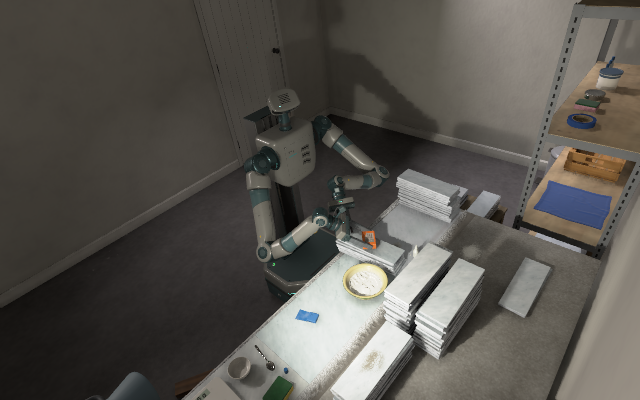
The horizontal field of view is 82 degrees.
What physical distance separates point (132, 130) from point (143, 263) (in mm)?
1105

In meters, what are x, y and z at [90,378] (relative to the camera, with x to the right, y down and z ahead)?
(-1.397, 1.086, 2.239)

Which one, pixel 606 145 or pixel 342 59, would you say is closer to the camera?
pixel 606 145

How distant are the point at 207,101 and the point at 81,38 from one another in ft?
3.63

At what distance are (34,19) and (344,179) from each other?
90.00 inches

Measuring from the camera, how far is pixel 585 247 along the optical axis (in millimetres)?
1855

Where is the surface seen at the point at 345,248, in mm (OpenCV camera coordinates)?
(122, 231, 1754)

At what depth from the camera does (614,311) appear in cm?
79.3

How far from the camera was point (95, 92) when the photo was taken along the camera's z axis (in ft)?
9.08

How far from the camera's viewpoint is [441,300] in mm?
1286

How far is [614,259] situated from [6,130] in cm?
341.9

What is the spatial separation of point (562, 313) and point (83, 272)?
3.26 metres

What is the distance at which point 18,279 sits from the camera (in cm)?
281.0

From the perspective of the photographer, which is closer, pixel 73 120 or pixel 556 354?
pixel 556 354

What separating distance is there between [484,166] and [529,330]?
246.1cm

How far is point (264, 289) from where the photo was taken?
8.669ft

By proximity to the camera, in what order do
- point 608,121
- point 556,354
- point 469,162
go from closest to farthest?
1. point 556,354
2. point 608,121
3. point 469,162

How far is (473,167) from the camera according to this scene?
3.56 meters

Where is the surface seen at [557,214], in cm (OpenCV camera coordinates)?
(130.3, 8.0, 202.0)

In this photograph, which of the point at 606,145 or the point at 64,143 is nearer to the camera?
the point at 606,145

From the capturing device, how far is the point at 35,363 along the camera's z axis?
7.756 ft

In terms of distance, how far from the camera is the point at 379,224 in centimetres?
191.4

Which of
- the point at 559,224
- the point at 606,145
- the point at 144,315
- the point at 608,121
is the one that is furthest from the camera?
the point at 144,315
